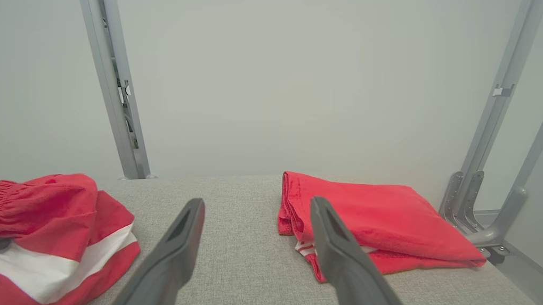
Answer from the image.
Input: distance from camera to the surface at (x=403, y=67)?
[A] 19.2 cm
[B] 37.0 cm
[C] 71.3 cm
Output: [C] 71.3 cm
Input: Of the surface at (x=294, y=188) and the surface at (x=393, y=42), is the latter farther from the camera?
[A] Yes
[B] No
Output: [A] Yes
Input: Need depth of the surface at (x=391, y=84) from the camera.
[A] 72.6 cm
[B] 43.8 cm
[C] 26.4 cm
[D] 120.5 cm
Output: [A] 72.6 cm
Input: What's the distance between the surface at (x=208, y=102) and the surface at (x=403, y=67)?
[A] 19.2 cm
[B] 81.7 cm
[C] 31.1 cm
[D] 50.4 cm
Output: [D] 50.4 cm
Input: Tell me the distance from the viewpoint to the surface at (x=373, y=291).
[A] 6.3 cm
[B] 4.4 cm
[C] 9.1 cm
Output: [A] 6.3 cm
